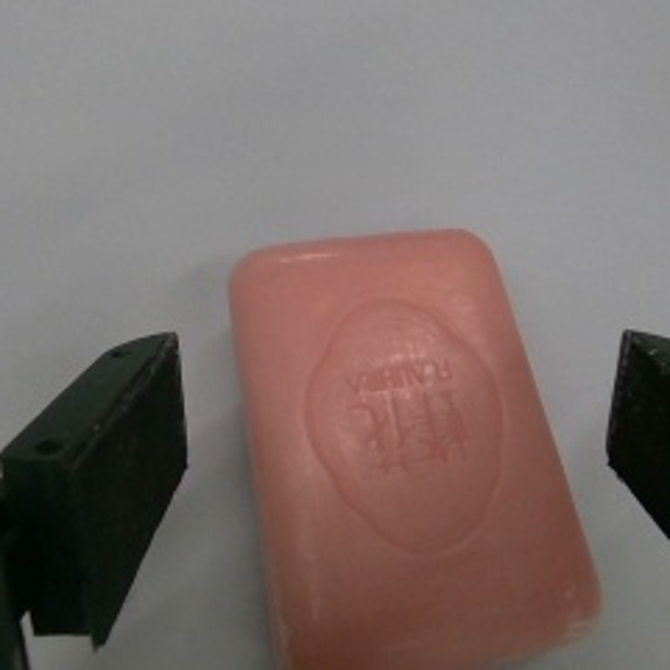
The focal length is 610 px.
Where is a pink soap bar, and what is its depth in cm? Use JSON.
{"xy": [411, 448], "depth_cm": 10.2}
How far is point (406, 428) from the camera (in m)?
0.103
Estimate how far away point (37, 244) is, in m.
0.141
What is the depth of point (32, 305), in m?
0.135
